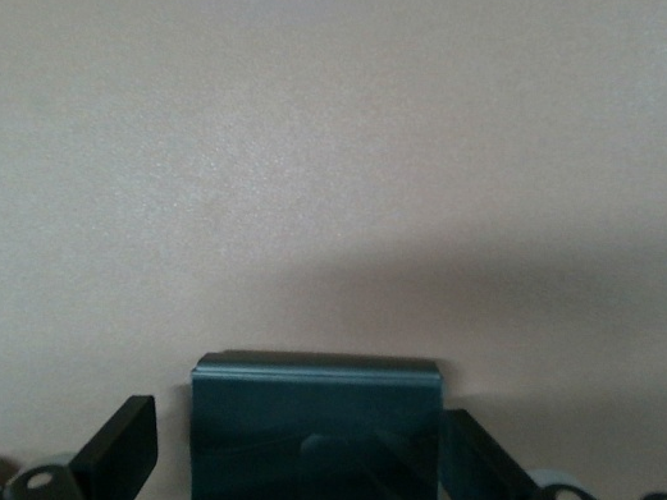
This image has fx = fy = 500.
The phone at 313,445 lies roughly 1 in from the fingertips.
